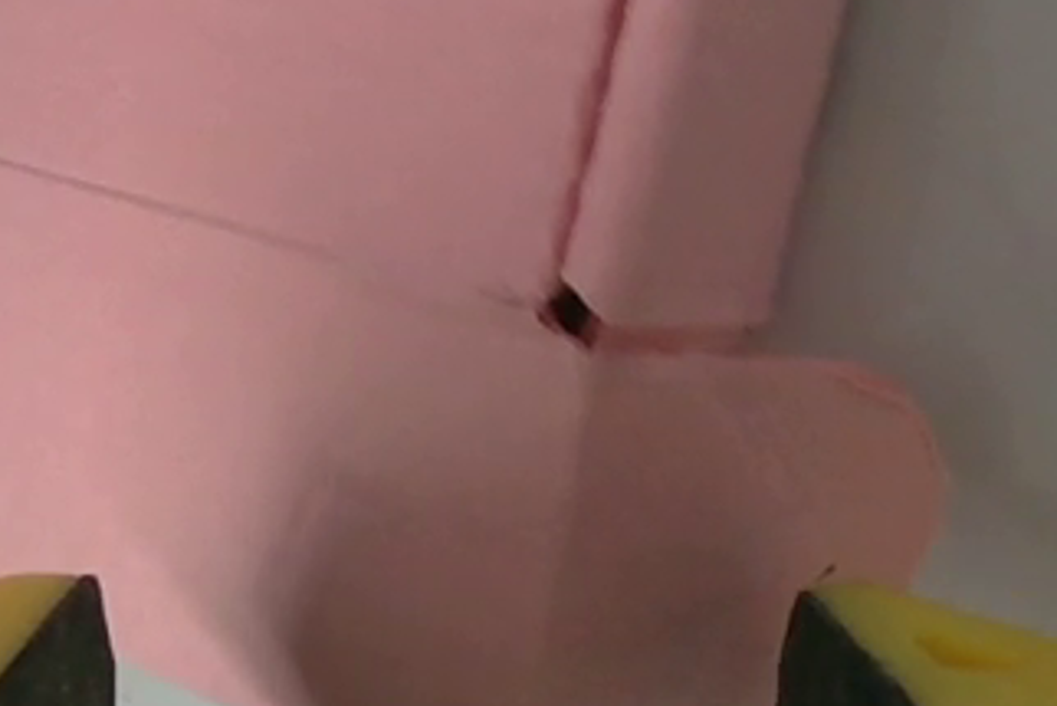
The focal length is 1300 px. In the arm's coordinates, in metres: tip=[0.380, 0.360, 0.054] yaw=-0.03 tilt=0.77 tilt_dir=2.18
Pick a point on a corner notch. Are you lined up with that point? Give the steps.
Corner notch: pixel (569, 316)
Where the gripper would land if lowered vertically: (445, 638)
Gap right in the picture ≈ 0.011 m
Gap up in the picture ≈ 0.022 m
Picture right, in the arm's axes = (cos(yaw), sin(yaw)) = (cos(-0.03), sin(-0.03)) = (1.000, -0.030)
Picture up, in the arm's axes = (-sin(yaw), cos(yaw)) = (0.030, 1.000)
Move = gap right * picture right + gap up * picture up = 0.011 * (1.000, -0.030) + 0.022 * (0.030, 1.000) = (0.012, 0.022) m
Target = tip + move = (0.380, 0.360) + (0.012, 0.022) = (0.392, 0.382) m
Distance to move = sqrt(0.012^2 + 0.022^2) = 0.025 m
Lined up (within 0.02 m)? 0.025 >= 0.02, so no
